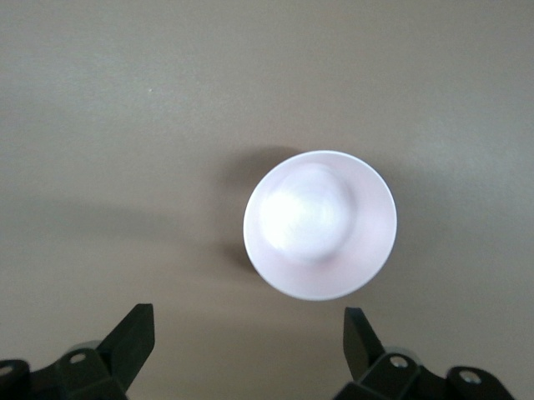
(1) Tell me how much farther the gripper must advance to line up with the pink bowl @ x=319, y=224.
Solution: The pink bowl @ x=319, y=224: 13.6 centimeters.
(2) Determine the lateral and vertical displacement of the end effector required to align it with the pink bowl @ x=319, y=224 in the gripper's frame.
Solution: Jog 5.5 centimeters to the right and 3.1 centimeters up.
